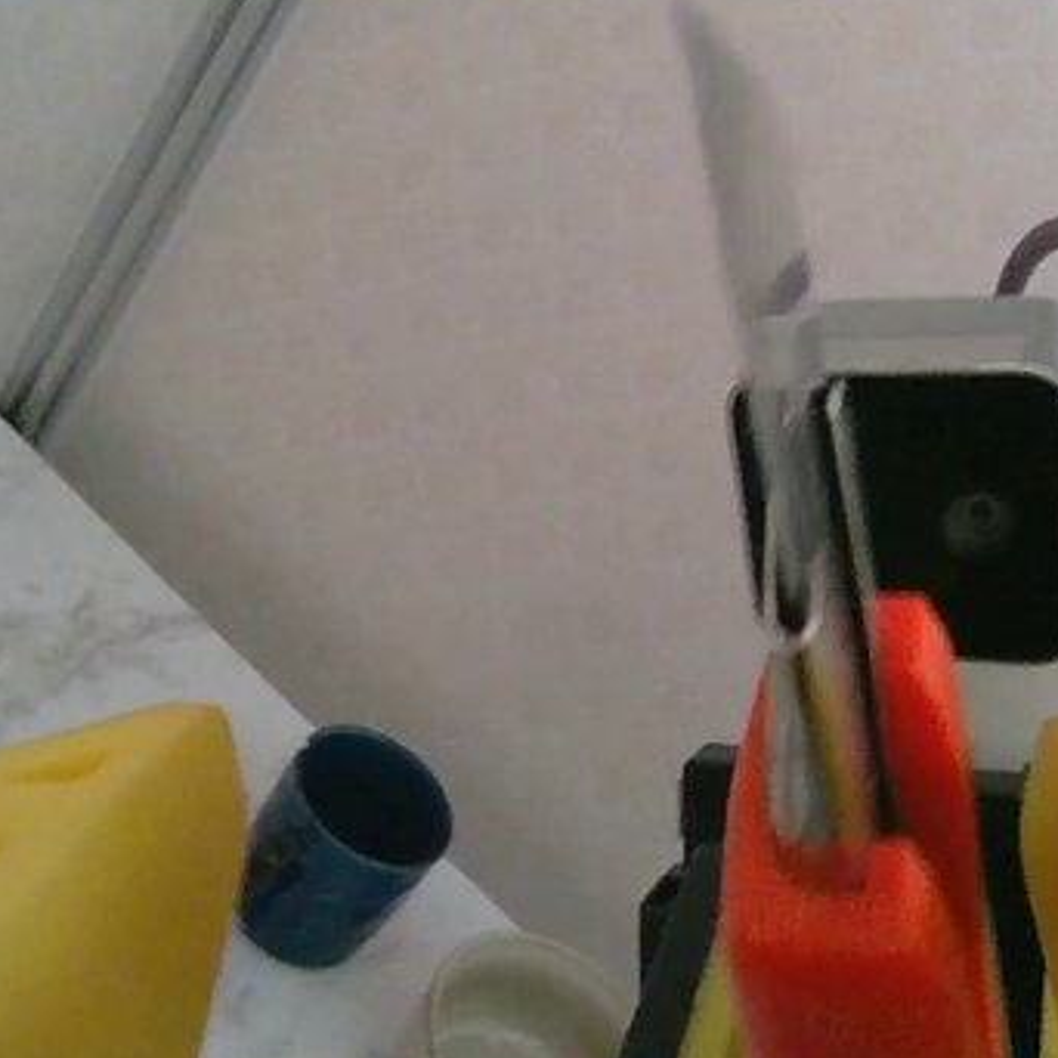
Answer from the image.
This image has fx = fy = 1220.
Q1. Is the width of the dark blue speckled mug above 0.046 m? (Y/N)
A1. Y

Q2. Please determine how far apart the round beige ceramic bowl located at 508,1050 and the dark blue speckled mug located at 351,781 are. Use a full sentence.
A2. The distance from the round beige ceramic bowl located at 508,1050 to the dark blue speckled mug located at 351,781 is 0.159 m.

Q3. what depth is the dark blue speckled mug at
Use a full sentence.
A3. The dark blue speckled mug has a depth from the camera of 0.637 m.

